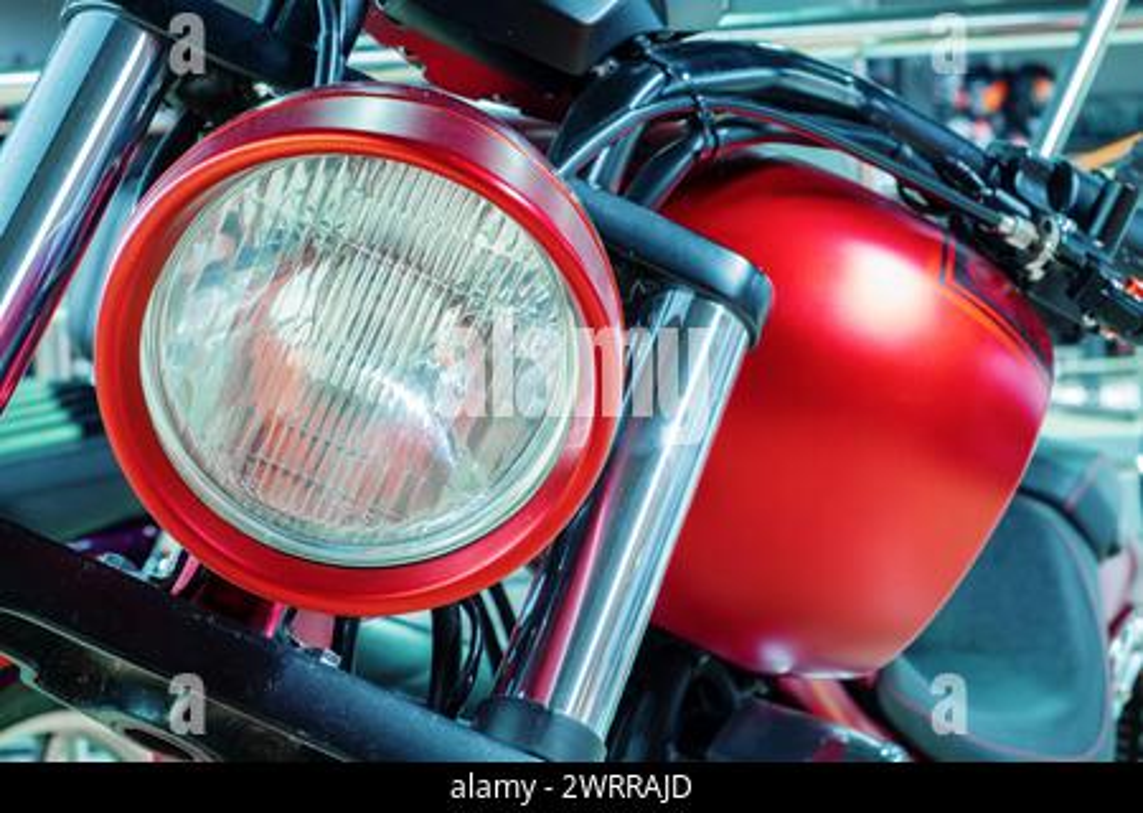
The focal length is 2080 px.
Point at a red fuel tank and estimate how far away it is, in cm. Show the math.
Location: (849, 428)
Edge pixels: (814, 671), (885, 204)
Size in the image = √((885 − 814)² + (671 − 204)²) = 472 px
Real size ≈ 25.4 cm
Distance from the camera = focal length × real size / size in the image = 2080 × 25.4 / 472 = 111.9 cm
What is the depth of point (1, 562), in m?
0.867
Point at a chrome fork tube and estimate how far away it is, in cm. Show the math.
Location: (621, 539)
Edge pixels: (534, 748), (712, 306)
Size in the image = √((712 − 534)² + (748 − 306)²) = 476 px
Real size ≈ 20.9 cm
Distance from the camera = focal length × real size / size in the image = 2080 × 20.9 / 476 = 91.3 cm
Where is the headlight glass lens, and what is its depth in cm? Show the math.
Location: (359, 359)
Edge pixels: (151, 303), (567, 420)
Size in the image = √((567 − 151)² + (420 − 303)²) = 432 px
Real size ≈ 17.7 cm
Distance from the camera = focal length × real size / size in the image = 2080 × 17.7 / 432 = 85.2 cm
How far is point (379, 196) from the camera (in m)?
0.836
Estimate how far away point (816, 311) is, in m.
1.090
